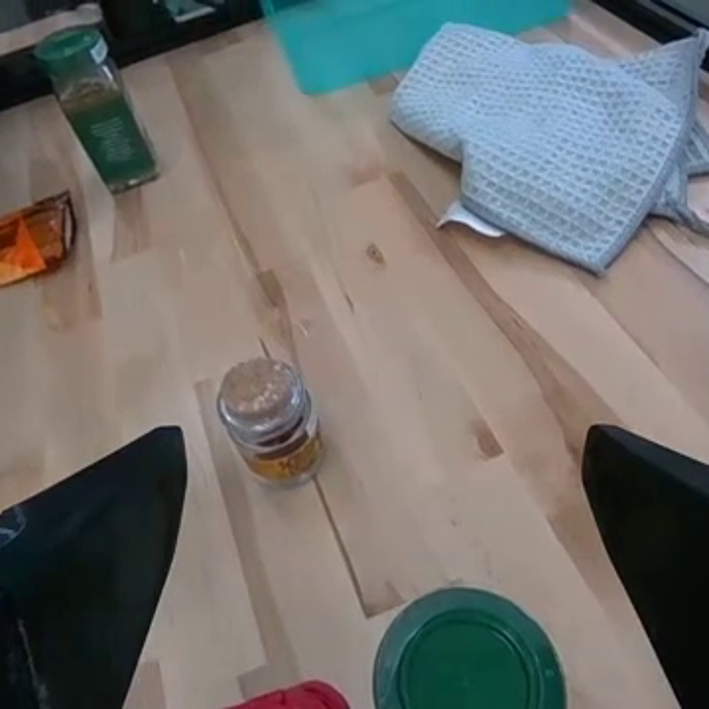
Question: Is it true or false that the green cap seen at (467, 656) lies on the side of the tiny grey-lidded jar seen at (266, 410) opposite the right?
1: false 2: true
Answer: 1

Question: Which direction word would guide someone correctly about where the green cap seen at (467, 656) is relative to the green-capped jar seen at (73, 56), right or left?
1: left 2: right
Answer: 2

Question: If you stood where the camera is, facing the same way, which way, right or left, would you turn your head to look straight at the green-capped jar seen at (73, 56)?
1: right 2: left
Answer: 2

